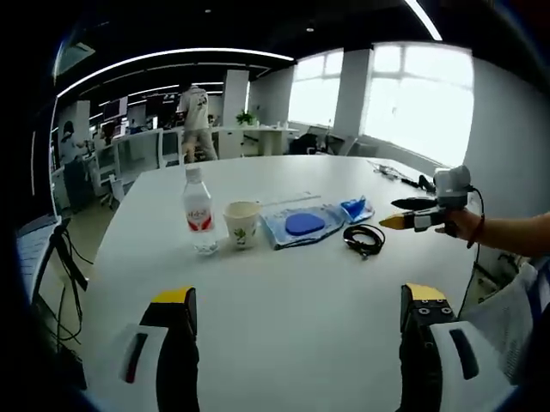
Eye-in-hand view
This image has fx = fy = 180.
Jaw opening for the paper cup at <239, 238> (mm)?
It's about 59 mm across.
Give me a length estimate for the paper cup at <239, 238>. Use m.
0.097 m or so.
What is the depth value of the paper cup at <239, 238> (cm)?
It's roughly 34.7 cm from the lens.
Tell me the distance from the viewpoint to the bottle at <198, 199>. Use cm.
Roughly 27.7 cm from the viewpoint.
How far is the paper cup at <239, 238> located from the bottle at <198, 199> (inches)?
Estimated: 4.5 in.
